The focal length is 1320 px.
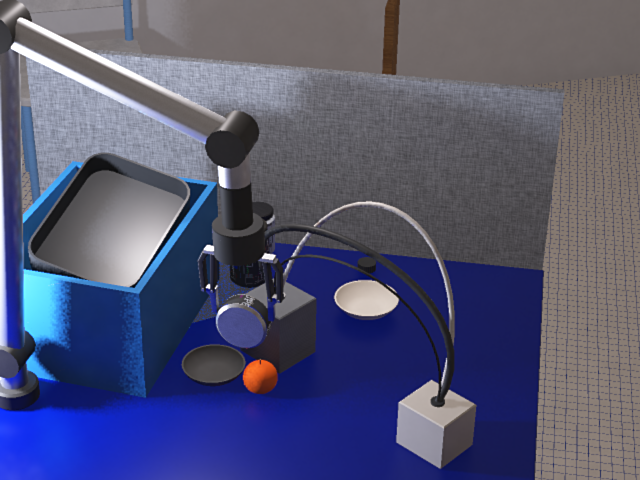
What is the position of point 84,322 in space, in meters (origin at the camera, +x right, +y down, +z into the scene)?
(-0.405, 0.142, 2.271)

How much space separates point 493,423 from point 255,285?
591 mm

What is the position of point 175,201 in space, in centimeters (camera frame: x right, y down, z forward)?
(-27.3, -7.3, 249.0)

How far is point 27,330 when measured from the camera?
231.5 cm

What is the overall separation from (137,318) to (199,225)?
29.7 centimetres

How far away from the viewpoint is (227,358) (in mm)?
2406

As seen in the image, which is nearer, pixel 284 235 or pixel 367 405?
pixel 367 405

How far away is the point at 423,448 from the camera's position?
218.4cm

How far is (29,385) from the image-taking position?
2290 millimetres

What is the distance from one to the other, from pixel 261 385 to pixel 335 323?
0.900 feet

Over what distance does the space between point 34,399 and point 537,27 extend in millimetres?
3414

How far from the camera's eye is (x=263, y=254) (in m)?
2.02

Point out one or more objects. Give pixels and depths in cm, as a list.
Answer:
- can (243, 321): 207.8 cm

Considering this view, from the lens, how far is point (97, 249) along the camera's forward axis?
240.2 centimetres

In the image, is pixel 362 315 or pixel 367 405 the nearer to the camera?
pixel 367 405

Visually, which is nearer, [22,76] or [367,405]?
[367,405]

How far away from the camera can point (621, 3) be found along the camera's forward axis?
5.27 meters

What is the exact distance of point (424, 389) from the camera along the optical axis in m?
2.21
